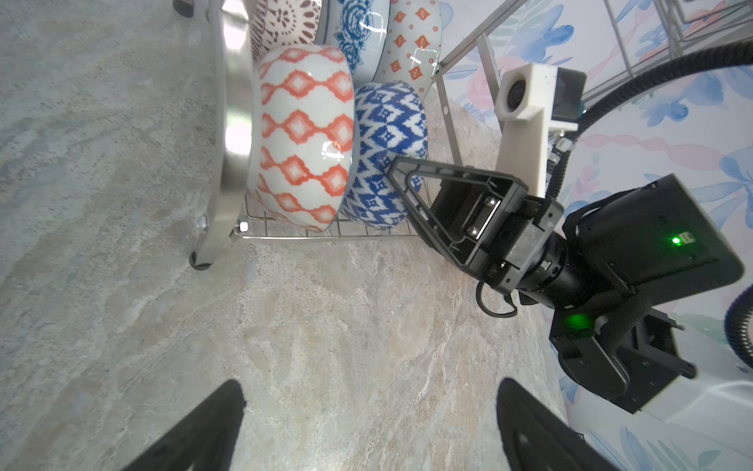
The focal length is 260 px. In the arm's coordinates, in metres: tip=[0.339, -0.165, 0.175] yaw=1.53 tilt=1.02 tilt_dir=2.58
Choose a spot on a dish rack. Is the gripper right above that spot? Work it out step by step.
Dish rack: at (236, 103)
Where the gripper would land: (244, 366)
Error right in the picture ≈ -0.059 m
Error up in the picture ≈ 0.098 m
Picture right, in the arm's axes = (cos(yaw), sin(yaw)) = (cos(1.53), sin(1.53)) = (0.041, 0.999)
Picture up, in the arm's axes = (-sin(yaw), cos(yaw)) = (-0.999, 0.041)
Move = error right × picture right + error up × picture up = -0.059 × (0.041, 0.999) + 0.098 × (-0.999, 0.041) = (-0.100, -0.055) m
Goal = tip + move = (0.339, -0.165) + (-0.100, -0.055) = (0.239, -0.220) m
Length of the move = √((-0.100)² + (-0.055)²) = 0.114 m
Lined up (within 0.02 m)? 0.114 ≥ 0.02, so no
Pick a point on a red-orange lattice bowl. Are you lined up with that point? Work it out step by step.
Red-orange lattice bowl: at (301, 134)
Where the gripper would land: (244, 366)
Error right in the picture ≈ -0.027 m, ignoring height (the point only appears right of the landing spot because of the viewpoint)
Error up in the picture ≈ 0.108 m
Picture right, in the arm's axes = (cos(yaw), sin(yaw)) = (cos(1.53), sin(1.53)) = (0.041, 0.999)
Picture up, in the arm's axes = (-sin(yaw), cos(yaw)) = (-0.999, 0.041)
Move = error right × picture right + error up × picture up = -0.027 × (0.041, 0.999) + 0.108 × (-0.999, 0.041) = (-0.109, -0.023) m
Goal = tip + move = (0.339, -0.165) + (-0.109, -0.023) = (0.230, -0.188) m
Length of the move = √((-0.109)² + (-0.023)²) = 0.111 m
Lined up (within 0.02 m)? 0.111 ≥ 0.02, so no
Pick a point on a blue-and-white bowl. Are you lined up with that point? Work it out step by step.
Blue-and-white bowl: at (383, 122)
Where the gripper would land: (244, 366)
Error right in the picture ≈ 0.026 m
Error up in the picture ≈ 0.144 m
Picture right, in the arm's axes = (cos(yaw), sin(yaw)) = (cos(1.53), sin(1.53)) = (0.041, 0.999)
Picture up, in the arm's axes = (-sin(yaw), cos(yaw)) = (-0.999, 0.041)
Move = error right × picture right + error up × picture up = 0.026 × (0.041, 0.999) + 0.144 × (-0.999, 0.041) = (-0.143, 0.032) m
Goal = tip + move = (0.339, -0.165) + (-0.143, 0.032) = (0.196, -0.133) m
Length of the move = √((-0.143)² + 0.032²) = 0.147 m
Lined up (within 0.02 m)? 0.147 ≥ 0.02, so no
